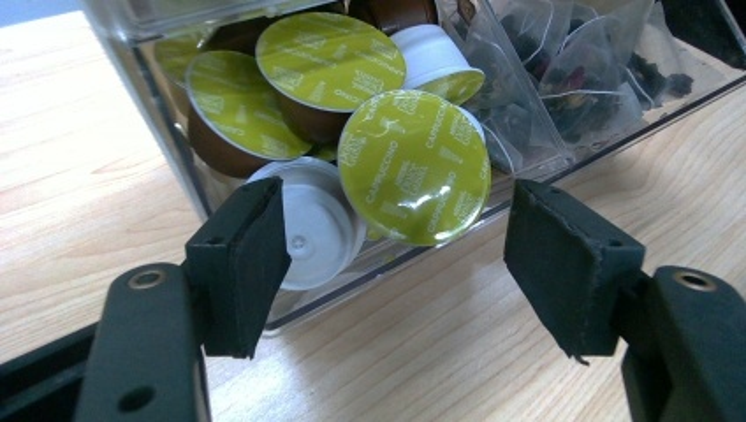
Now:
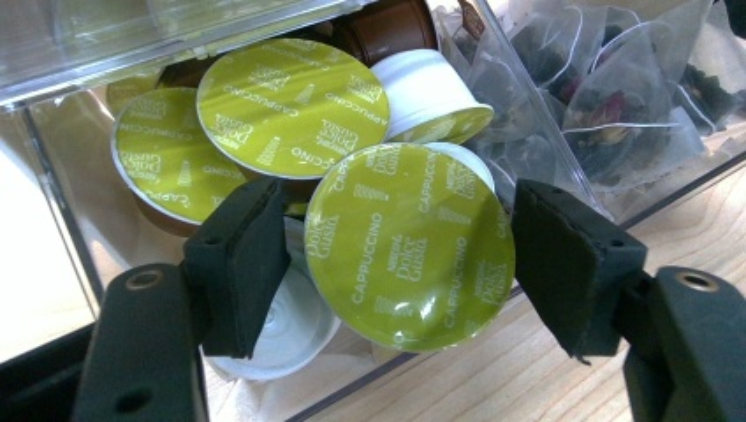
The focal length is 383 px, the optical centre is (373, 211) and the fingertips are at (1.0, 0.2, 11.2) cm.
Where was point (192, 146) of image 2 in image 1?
[246, 94]
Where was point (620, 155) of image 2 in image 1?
[580, 117]
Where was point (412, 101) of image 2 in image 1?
[421, 64]
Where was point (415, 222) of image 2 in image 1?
[421, 153]
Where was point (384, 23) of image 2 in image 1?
[395, 3]
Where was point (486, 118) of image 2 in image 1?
[478, 83]
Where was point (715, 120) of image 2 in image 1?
[653, 97]
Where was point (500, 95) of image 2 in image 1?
[487, 69]
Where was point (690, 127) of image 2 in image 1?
[633, 98]
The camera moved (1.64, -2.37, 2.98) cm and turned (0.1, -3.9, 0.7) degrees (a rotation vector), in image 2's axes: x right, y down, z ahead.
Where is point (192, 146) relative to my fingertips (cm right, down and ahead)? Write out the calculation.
In image 1: (246, 94)
Lens distortion: small
Without the rotation = (246, 94) rotated by (-0.1, 3.9, -0.7) degrees = (273, 98)
Disparity in x = 273 - 192 = 81 px
Pixels from centre = 273 - 373 = -100 px
Depth = (focal length * move right - pixels from centre * move ahead) / disparity = (383 * 1.64 - (-100) * 2.98) / 81 = (628.12 - (-298)) / 81 = 926.12 / 81 = 11.4 cm
Right of the camera = (x - centre x) * depth / focal length = (192 - 373) * 11.4 / 383 = -5.4 cm
Down from the camera = (y - centre y) * depth / focal length = (146 - 211) * 11.4 / 383 = -1.9 cm
Offset = (right, down, depth) - fingertips = (-5.4, -1.9, 11.4) - (1.0, 0.2, 11.2) = (-6.4, -2.1, 0.2) cm
If I closed now, would that point be between the fingertips? no
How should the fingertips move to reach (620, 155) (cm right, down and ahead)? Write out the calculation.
In image 1: (580, 117)
Lens distortion: small
Without the rotation = (580, 117) rotated by (-0.1, 3.9, -0.7) degrees = (614, 111)
Disparity in y = 111 - 155 = -44 px
Pixels from centre = 111 - 211 = -100 px
Depth = (focal length * move down - pixels from centre * move ahead) / disparity = (383 * (-2.37) - (-100) * 2.98) / (-44) = (-907.71 - (-298)) / (-44) = -609.71 / (-44) = 13.9 cm
Right of the camera = (x - centre x) * depth / focal length = (620 - 373) * 13.9 / 383 = 9.0 cm
Down from the camera = (y - centre y) * depth / focal length = (155 - 211) * 13.9 / 383 = -2.0 cm
Offset = (right, down, depth) - fingertips = (9.0, -2.0, 13.9) - (1.0, 0.2, 11.2) = (8.0, -2.2, 2.7) cm
If I closed now, would that point be between the fingertips? no
